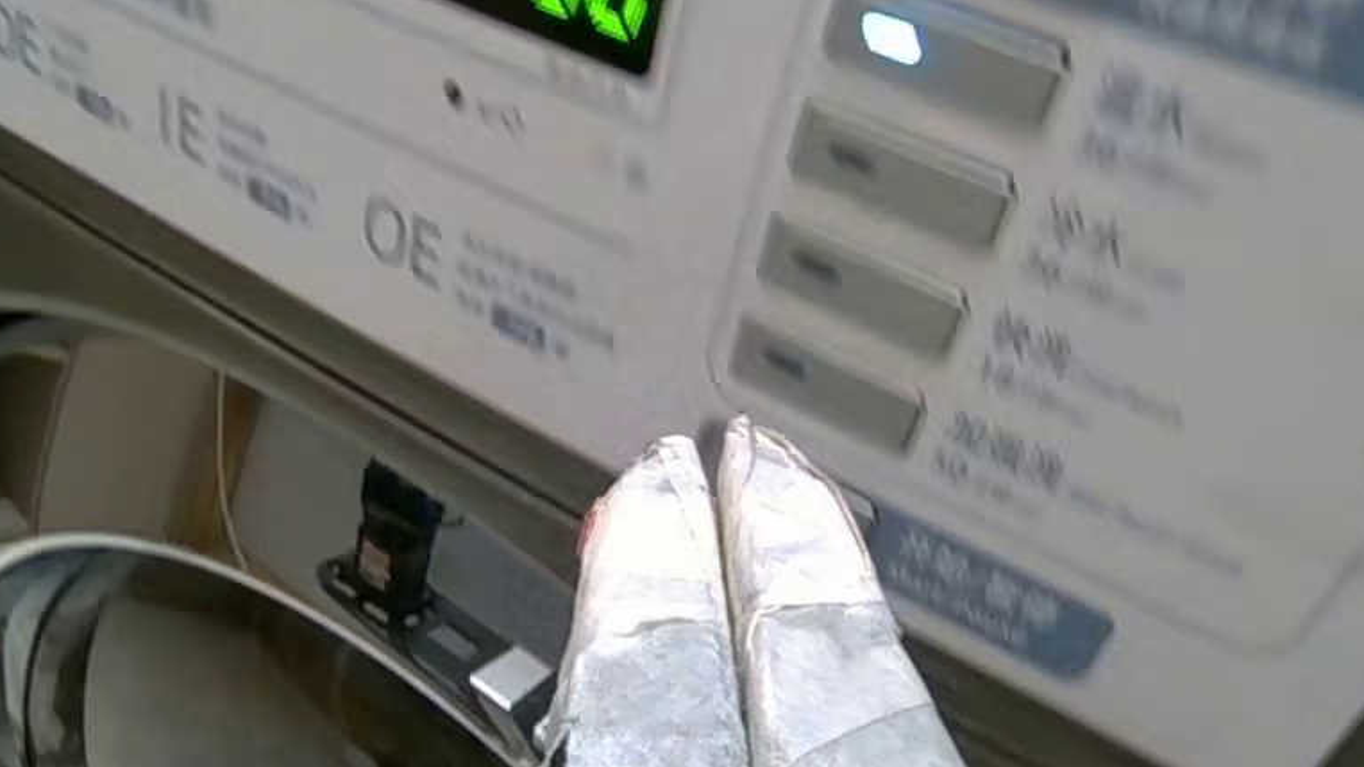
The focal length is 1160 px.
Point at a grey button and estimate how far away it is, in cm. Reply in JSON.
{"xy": [855, 285], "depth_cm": 15.9}
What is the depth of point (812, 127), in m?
0.153
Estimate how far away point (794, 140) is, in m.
0.156
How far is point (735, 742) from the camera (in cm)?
9.3
